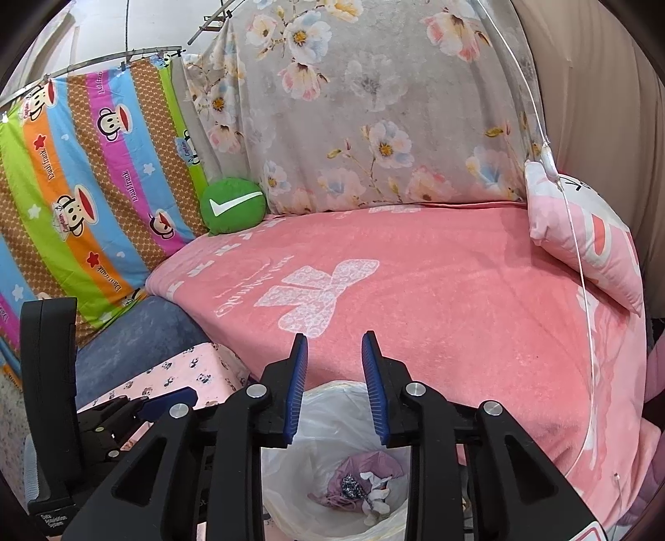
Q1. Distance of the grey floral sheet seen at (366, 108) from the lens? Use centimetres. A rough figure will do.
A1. 71 centimetres.

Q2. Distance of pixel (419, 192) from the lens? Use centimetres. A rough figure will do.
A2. 83 centimetres.

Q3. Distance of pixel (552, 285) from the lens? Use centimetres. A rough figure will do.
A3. 36 centimetres.

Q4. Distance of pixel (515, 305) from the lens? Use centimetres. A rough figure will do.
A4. 36 centimetres.

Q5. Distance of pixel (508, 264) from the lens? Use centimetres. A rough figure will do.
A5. 45 centimetres.

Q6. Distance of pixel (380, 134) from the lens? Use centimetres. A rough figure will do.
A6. 75 centimetres.

